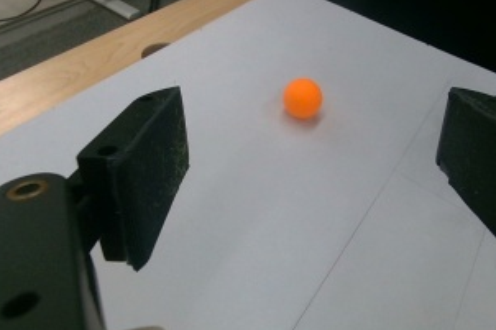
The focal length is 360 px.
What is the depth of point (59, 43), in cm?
151.1
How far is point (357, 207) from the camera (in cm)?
30.9
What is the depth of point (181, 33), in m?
0.494
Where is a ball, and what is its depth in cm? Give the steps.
Position in the image: (304, 97)
Edges: (303, 77), (303, 120)
Apparent span = 120 - 77 = 43 px
Real span: about 4.2 cm
Depth = focal length * real span / apparent span = 360 * 4.2 / 43 = 35.2 cm
